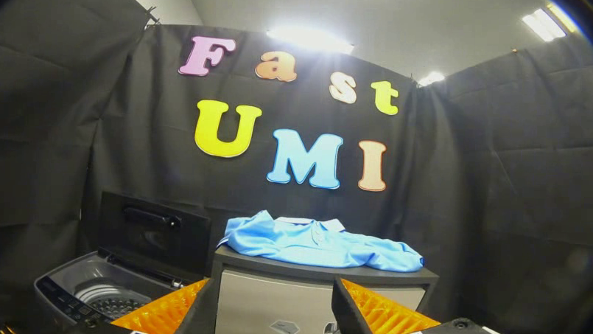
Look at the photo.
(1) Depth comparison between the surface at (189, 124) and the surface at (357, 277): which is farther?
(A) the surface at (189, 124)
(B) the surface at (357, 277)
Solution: A
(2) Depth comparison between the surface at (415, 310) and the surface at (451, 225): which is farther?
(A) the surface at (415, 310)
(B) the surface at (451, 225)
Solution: B
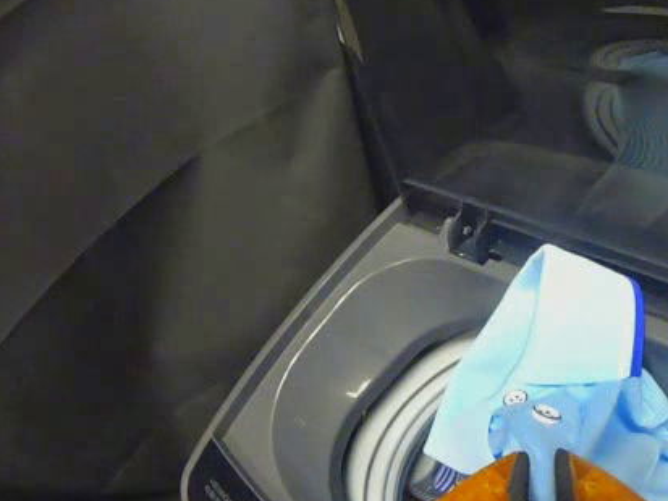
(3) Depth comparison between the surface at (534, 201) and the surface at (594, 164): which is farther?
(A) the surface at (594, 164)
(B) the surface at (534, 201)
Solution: B
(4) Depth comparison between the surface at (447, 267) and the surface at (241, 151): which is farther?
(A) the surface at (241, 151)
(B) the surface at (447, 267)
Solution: A
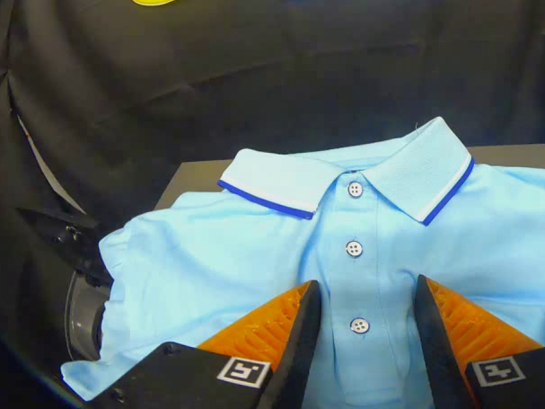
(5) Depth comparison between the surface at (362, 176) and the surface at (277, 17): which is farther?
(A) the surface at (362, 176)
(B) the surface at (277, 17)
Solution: B
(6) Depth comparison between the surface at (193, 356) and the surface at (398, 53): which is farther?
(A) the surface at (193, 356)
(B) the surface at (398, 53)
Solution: B
